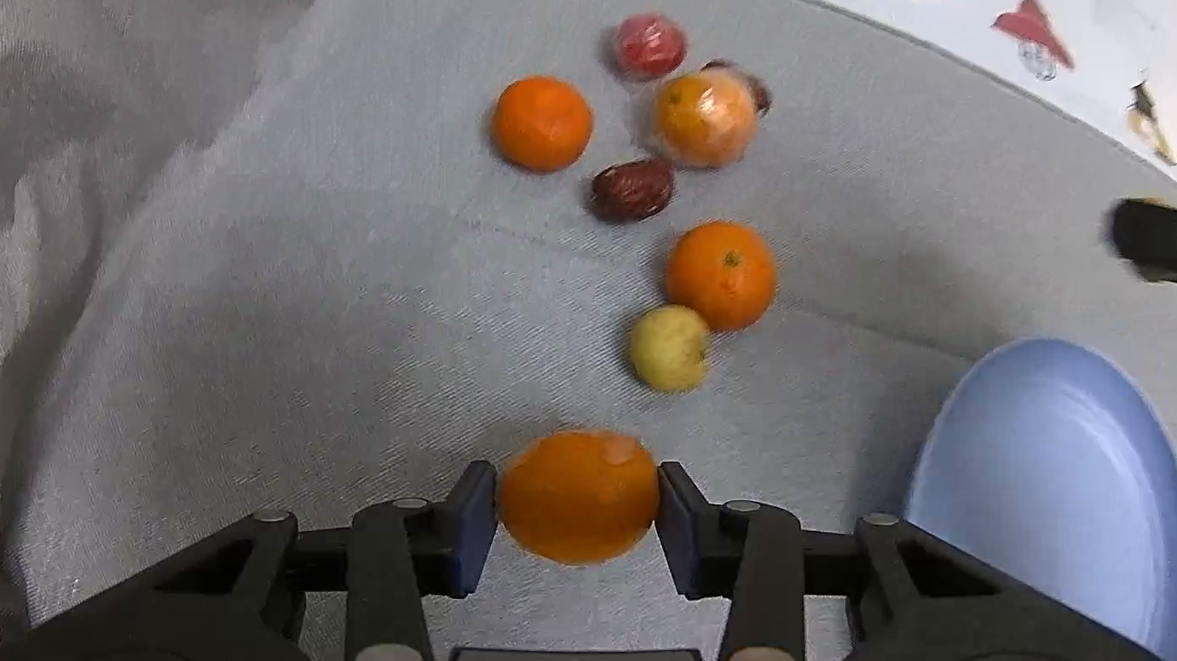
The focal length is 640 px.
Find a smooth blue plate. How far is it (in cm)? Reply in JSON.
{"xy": [1050, 470], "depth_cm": 21.2}
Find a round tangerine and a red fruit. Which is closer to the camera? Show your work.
Round tangerine: at (577, 497), depth ≈ 13.3 cm
Red fruit: at (648, 43), depth ≈ 25.1 cm
Depths: 13.3 < 25.1
Closer to the camera: round tangerine
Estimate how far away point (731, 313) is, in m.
0.206
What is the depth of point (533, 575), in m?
0.179
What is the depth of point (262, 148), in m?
0.228
